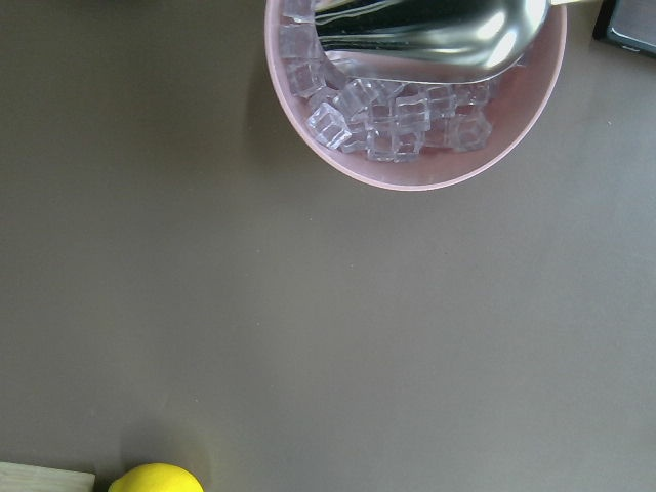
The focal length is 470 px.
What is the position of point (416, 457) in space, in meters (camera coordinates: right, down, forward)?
(0.091, 0.221, 0.492)

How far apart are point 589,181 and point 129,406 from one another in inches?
18.82

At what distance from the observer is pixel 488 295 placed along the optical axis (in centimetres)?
45.8

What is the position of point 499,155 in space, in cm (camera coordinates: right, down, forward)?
(12.1, -6.4, 33.8)

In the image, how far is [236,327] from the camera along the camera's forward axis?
0.43 meters

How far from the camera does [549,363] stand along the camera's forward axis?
484mm

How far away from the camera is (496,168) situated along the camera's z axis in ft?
1.41

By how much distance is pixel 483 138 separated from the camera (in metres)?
0.35

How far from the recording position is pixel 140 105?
381 mm

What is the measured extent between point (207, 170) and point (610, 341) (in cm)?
43.3

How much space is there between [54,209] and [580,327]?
502 mm

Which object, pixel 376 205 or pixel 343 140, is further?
pixel 376 205

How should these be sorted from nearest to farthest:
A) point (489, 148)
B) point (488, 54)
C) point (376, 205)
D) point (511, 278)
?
point (488, 54), point (489, 148), point (376, 205), point (511, 278)

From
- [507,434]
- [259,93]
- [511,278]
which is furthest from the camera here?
[507,434]

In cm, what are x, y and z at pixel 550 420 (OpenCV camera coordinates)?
(23.5, 18.7, 50.1)

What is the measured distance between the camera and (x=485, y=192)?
433mm

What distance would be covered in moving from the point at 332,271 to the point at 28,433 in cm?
31.9

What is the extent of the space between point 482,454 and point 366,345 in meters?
0.18

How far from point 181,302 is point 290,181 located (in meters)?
0.14

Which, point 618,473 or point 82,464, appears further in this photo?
point 618,473

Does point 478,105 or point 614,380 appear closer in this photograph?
point 478,105

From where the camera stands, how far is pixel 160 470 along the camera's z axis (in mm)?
446

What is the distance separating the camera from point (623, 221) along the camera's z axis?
456mm
